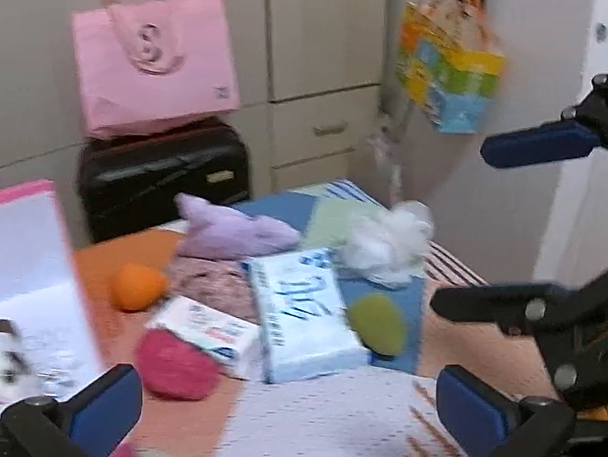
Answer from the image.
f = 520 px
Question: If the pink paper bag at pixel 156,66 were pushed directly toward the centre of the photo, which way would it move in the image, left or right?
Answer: right

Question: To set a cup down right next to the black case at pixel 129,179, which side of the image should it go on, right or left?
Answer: left

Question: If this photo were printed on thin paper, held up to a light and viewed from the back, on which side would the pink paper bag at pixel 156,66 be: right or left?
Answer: right

